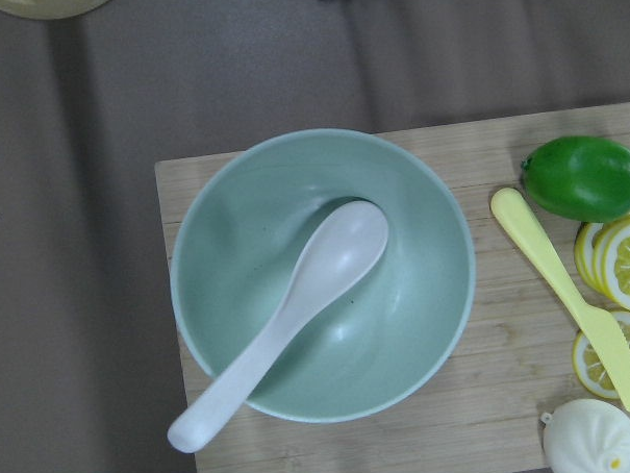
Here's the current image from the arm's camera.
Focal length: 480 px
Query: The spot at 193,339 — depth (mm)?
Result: 215mm
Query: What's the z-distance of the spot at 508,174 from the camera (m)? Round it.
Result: 0.32m
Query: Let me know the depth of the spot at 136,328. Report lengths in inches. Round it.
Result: 13in
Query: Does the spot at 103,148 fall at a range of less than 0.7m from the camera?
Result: yes
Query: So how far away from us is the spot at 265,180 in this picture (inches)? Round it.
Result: 9in
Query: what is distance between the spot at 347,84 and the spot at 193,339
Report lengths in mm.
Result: 202mm
